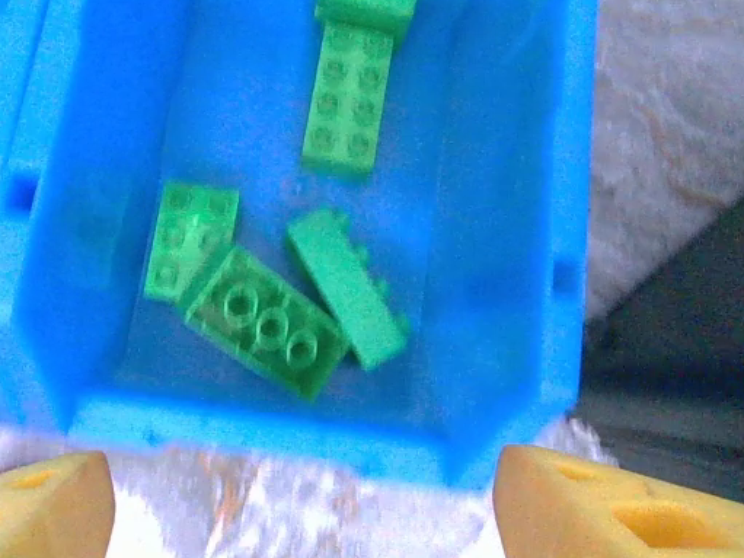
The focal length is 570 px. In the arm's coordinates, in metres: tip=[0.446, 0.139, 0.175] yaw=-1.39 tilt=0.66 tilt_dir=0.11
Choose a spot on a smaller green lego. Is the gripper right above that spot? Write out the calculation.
Smaller green lego: pixel (195, 223)
Spot straight below the gripper: (288, 433)
Gap right in the image: about -0.036 m
Gap up in the image: about 0.081 m
Image right, in the arm's axes = (cos(yaw), sin(yaw)) = (cos(-1.39), sin(-1.39)) = (0.180, -0.984)
Image up, in the arm's axes = (-sin(yaw), cos(yaw)) = (0.984, 0.180)
Move = gap right * image right + gap up * image up = -0.036 * (0.180, -0.984) + 0.081 * (0.984, 0.180) = (0.073, 0.050) m
New position = tip + move = (0.446, 0.139) + (0.073, 0.050) = (0.519, 0.189) m
Distance to move = sqrt(0.073^2 + 0.050^2) = 0.088 m
Lined up (within 0.02 m)? 0.088 >= 0.02, so no
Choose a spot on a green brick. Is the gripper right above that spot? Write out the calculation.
Green brick: pixel (347, 104)
Spot straight below the gripper: (288, 433)
Gap right in the image: about 0.027 m
Gap up in the image: about 0.133 m
Image right, in the arm's axes = (cos(yaw), sin(yaw)) = (cos(-1.39), sin(-1.39)) = (0.180, -0.984)
Image up, in the arm's axes = (-sin(yaw), cos(yaw)) = (0.984, 0.180)
Move = gap right * image right + gap up * image up = 0.027 * (0.180, -0.984) + 0.133 * (0.984, 0.180) = (0.136, -0.003) m
New position = tip + move = (0.446, 0.139) + (0.136, -0.003) = (0.582, 0.136) m
Distance to move = sqrt(0.136^2 + (-0.003)^2) = 0.136 m
Lined up (within 0.02 m)? 0.136 >= 0.02, so no
